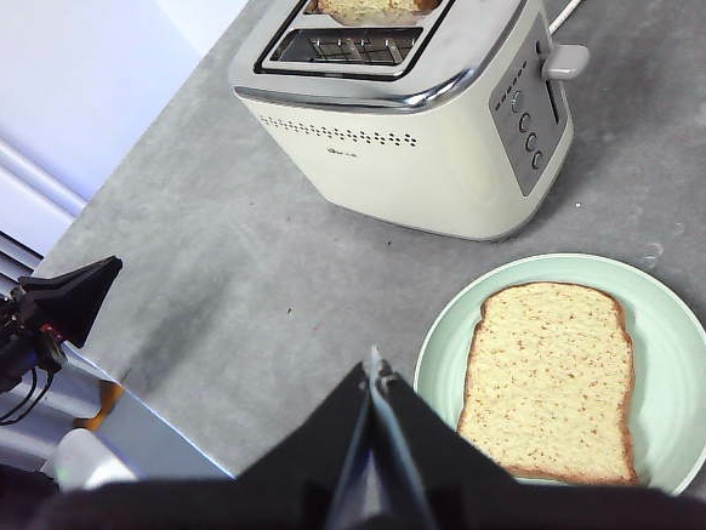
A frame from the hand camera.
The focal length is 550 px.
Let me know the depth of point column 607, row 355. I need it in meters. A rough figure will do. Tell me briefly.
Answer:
In this image, the depth of point column 607, row 355 is roughly 0.37 meters.
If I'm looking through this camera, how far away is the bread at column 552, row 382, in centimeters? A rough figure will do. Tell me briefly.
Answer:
The depth of the bread at column 552, row 382 is 37 centimeters.
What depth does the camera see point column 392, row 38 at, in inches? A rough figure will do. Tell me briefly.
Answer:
The camera sees point column 392, row 38 at a depth of 16 inches.
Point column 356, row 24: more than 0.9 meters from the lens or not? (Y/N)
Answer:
N
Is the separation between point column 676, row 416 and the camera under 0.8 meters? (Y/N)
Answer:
Y
